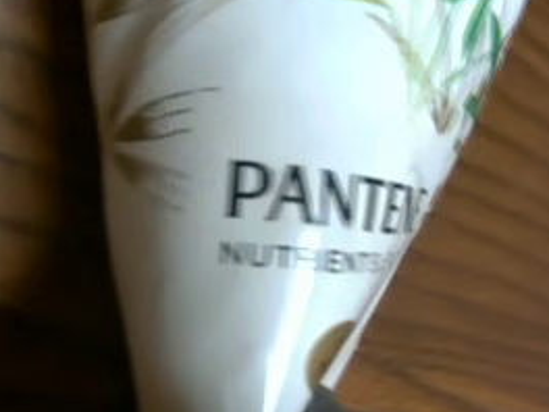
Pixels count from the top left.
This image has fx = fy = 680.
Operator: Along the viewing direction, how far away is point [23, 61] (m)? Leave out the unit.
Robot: 0.084
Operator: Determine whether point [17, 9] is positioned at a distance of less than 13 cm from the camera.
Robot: Yes
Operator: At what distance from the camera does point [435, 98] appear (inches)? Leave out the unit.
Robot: 3.4
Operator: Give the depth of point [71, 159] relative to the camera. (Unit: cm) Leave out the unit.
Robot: 9.2
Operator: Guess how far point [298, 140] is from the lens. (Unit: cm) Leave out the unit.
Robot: 7.4
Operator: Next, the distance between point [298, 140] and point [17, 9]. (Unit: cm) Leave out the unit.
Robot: 4.0
